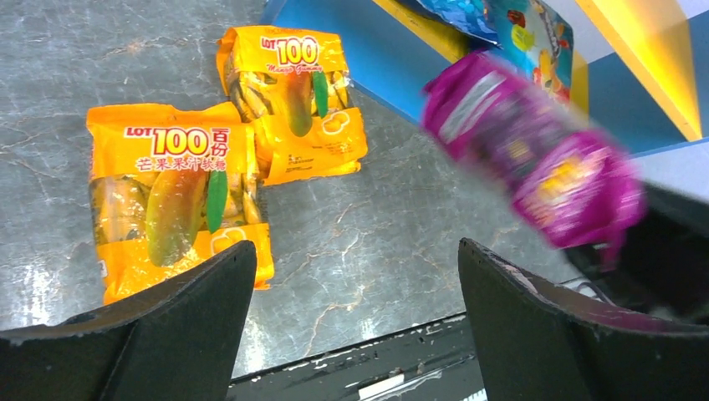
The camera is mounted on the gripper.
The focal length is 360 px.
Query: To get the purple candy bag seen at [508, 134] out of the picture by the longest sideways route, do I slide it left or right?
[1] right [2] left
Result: [2] left
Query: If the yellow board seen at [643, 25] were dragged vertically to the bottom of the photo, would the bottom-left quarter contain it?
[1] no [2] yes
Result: [1] no
